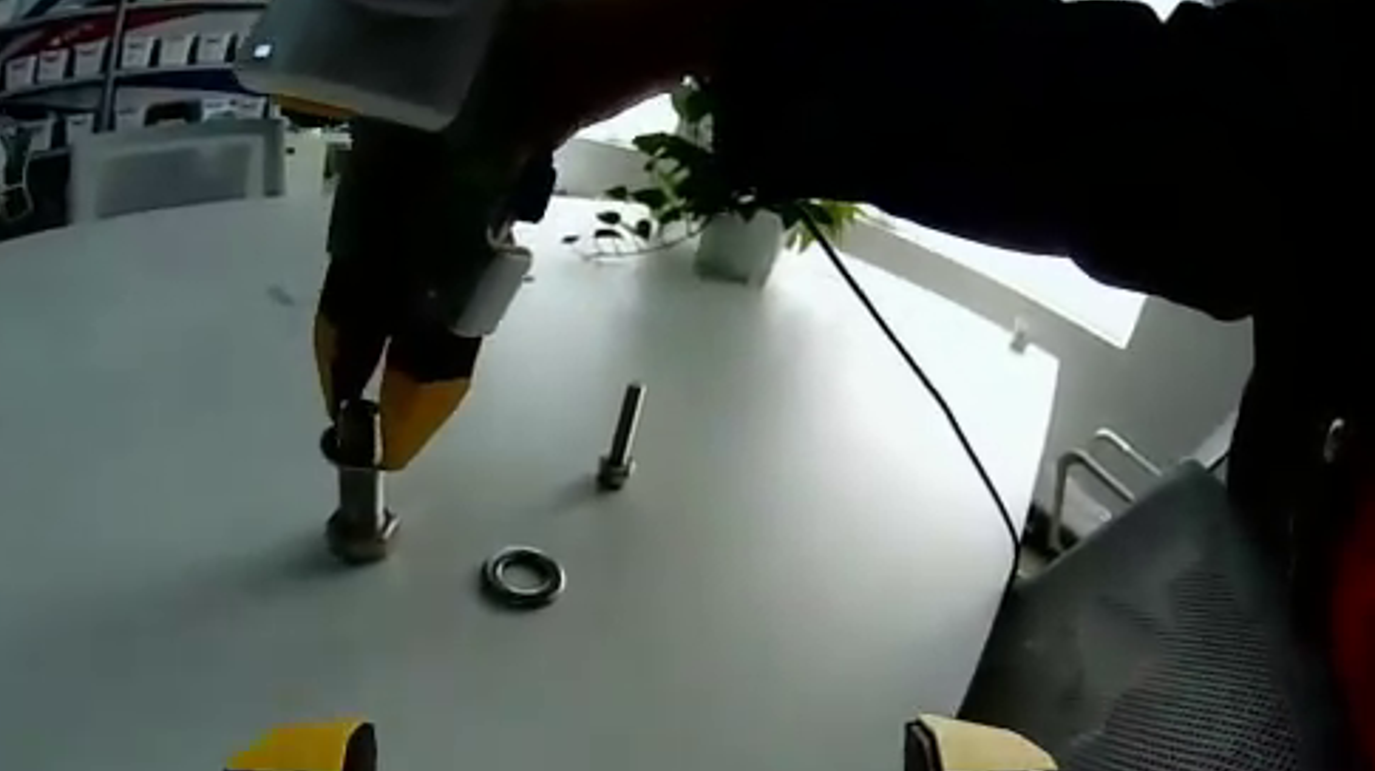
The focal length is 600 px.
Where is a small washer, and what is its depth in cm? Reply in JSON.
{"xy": [517, 556], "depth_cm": 26.7}
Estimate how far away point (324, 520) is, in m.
0.259
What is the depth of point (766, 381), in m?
0.564
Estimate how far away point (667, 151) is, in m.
0.822
